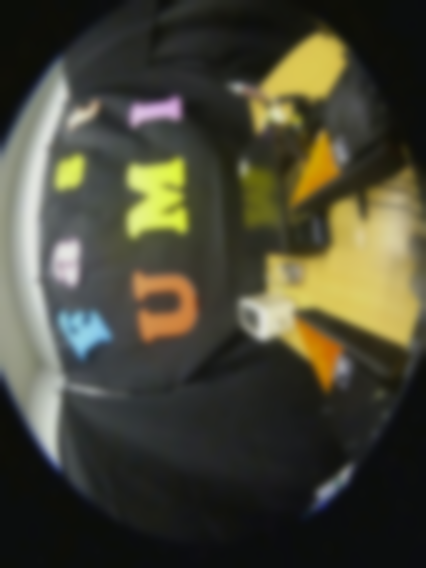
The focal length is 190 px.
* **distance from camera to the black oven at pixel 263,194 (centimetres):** 39.2
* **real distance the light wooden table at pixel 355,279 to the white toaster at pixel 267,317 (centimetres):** 30.8
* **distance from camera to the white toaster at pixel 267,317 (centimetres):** 54.0
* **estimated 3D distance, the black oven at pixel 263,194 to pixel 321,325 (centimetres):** 38.1
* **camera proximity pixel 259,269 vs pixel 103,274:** pixel 103,274
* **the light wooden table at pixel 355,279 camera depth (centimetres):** 32.8
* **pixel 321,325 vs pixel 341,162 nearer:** pixel 341,162
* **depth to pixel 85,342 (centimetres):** 67.3
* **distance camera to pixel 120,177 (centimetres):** 62.1
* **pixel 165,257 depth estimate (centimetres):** 73.0
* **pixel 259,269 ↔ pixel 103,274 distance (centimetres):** 77.5
